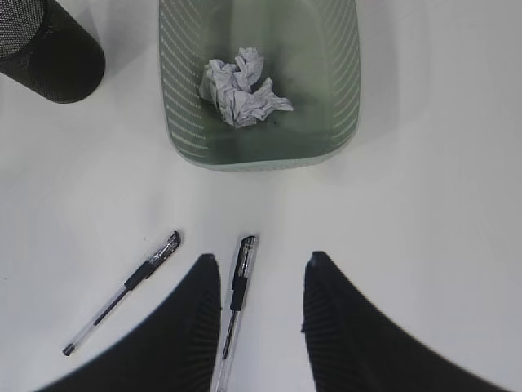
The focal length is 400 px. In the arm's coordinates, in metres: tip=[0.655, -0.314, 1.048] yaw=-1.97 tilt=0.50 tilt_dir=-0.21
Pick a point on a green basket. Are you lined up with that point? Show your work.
Green basket: at (305, 38)
Spot straight below the gripper: (283, 223)
Error right in the image ≈ 0.024 m
Error up in the image ≈ 0.182 m
Image right, in the arm's axes = (cos(yaw), sin(yaw)) = (cos(-1.97), sin(-1.97)) = (-0.389, -0.921)
Image up, in the arm's axes = (-sin(yaw), cos(yaw)) = (0.921, -0.389)
Move = error right × image right + error up × image up = 0.024 × (-0.389, -0.921) + 0.182 × (0.921, -0.389) = (0.158, -0.093) m
Target = tip + move = (0.655, -0.314) + (0.158, -0.093) = (0.813, -0.407) m
Length of the move = √(0.158² + (-0.093)²) = 0.183 m
Lined up (within 0.02 m)? 0.183 ≥ 0.02, so no
